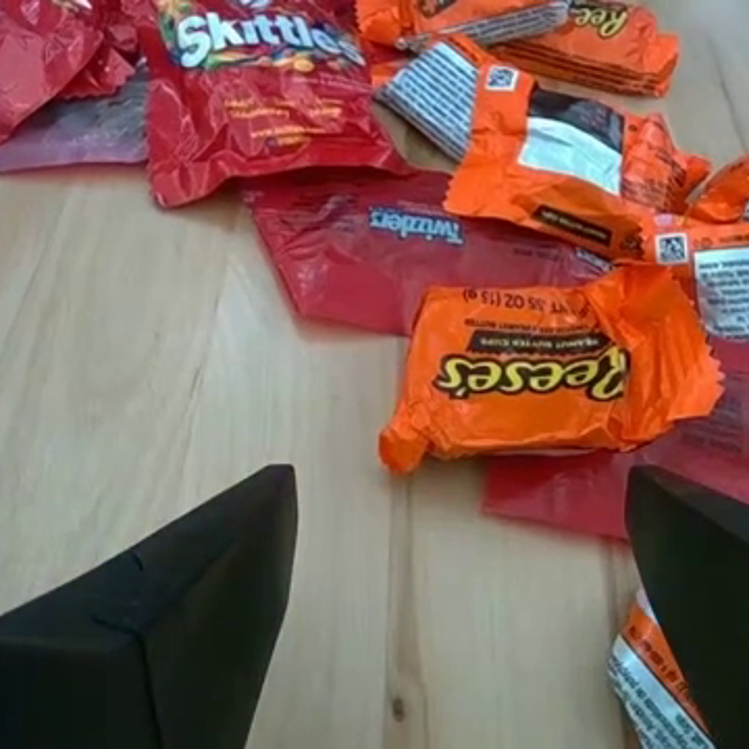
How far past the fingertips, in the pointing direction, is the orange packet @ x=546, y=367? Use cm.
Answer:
5.0 cm
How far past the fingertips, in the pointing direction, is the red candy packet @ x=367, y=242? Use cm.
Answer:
8.5 cm
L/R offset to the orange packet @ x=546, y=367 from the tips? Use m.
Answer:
right: 0.020 m
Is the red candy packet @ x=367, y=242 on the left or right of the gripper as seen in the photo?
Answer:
left
